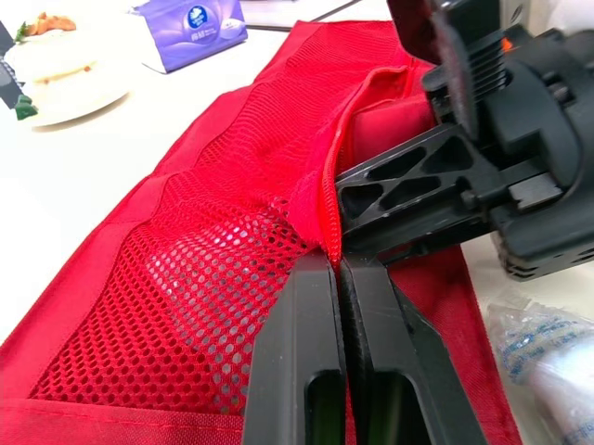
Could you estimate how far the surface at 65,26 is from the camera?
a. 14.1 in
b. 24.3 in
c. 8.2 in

a. 14.1 in

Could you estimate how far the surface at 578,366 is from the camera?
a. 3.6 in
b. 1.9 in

a. 3.6 in

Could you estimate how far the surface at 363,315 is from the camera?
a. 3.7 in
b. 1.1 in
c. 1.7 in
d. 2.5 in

d. 2.5 in

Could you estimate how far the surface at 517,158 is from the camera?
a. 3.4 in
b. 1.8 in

a. 3.4 in

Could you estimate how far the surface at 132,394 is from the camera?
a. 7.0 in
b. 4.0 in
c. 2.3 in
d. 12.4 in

b. 4.0 in

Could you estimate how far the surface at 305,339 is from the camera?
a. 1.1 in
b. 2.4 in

b. 2.4 in

